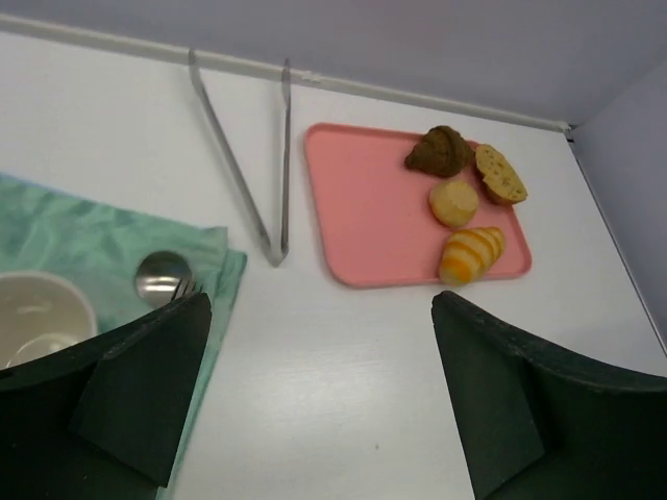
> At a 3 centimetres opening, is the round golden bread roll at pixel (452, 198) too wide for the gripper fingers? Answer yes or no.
yes
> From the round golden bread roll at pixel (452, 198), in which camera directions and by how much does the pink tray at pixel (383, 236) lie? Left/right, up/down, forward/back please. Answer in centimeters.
left: 8.9, then down: 4.9, then back: 1.8
